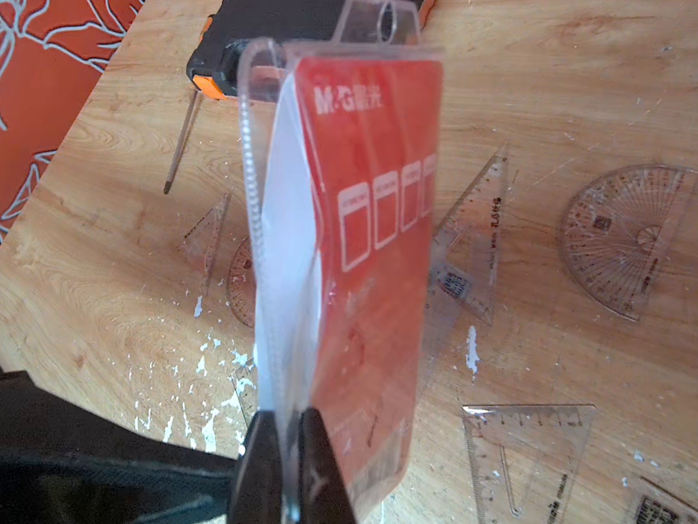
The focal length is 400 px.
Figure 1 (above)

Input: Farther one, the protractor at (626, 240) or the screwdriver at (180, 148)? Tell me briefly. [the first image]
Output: The screwdriver, I'd say.
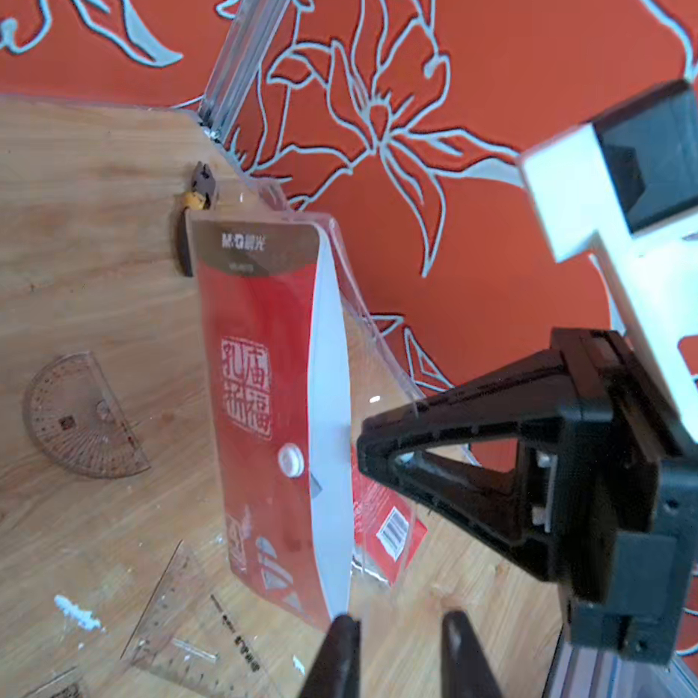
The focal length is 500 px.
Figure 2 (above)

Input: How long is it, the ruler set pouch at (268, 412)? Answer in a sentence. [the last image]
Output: My estimate is 5.9 in.
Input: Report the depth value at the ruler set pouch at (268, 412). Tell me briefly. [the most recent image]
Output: Close to 7.0 in.
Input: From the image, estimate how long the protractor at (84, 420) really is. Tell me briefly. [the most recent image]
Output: Maybe 3.5 in.
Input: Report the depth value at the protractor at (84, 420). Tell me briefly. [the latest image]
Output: Close to 13.6 in.
